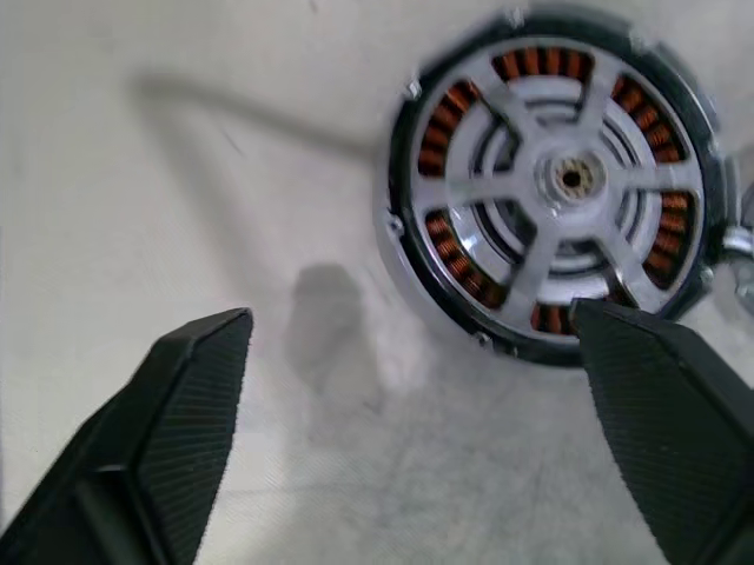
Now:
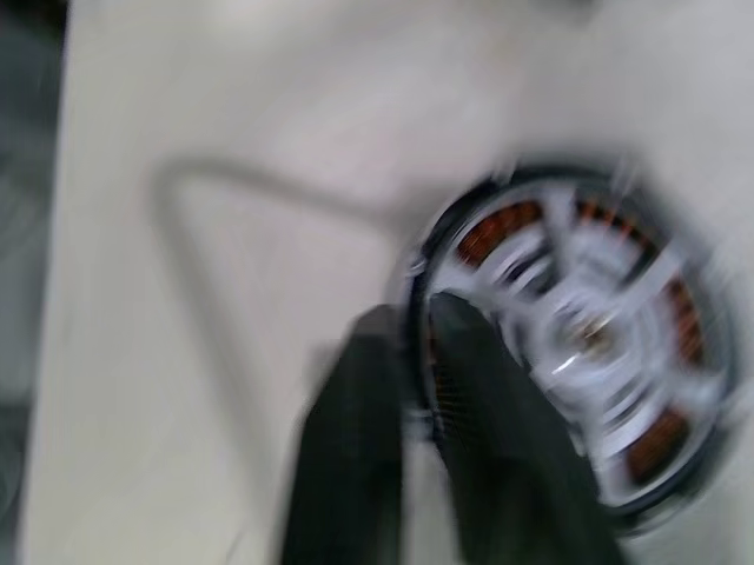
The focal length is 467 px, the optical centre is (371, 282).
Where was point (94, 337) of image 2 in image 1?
[18, 192]
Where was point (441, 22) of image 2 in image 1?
out of view
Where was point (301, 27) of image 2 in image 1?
out of view
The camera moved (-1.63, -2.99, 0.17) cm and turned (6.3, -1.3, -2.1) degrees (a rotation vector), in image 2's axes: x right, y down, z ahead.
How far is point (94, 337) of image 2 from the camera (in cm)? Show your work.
In image 1: (18, 192)
Lens distortion: small
With the camera's turn undone = (18, 192) rotated by (-6.3, 1.3, 2.1) degrees = (42, 233)
Disparity in y = 233 - 337 = -104 px
Pixels from centre = 233 - 282 = -49 px
Depth = (focal length × move down - pixels from centre × move ahead) / disparity = (467 × (-2.99) - (-49) × 0.17) / (-104) = (-1396.33 - (-8.33)) / (-104) = -1388 / (-104) = 13.3 cm
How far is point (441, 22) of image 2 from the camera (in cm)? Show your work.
In image 1: out of view, so can't triangulate
Estimated depth ≈ 15.0 cm
